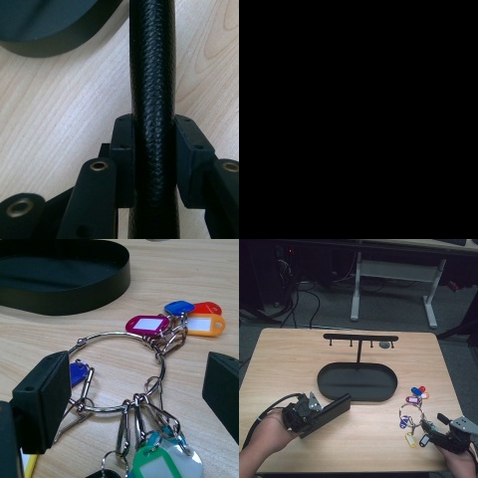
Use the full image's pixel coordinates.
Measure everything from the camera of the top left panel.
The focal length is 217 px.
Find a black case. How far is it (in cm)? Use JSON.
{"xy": [151, 75], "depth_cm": 9.6}
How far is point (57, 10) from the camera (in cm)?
20.8
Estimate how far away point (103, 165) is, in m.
0.074
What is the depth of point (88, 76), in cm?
19.4
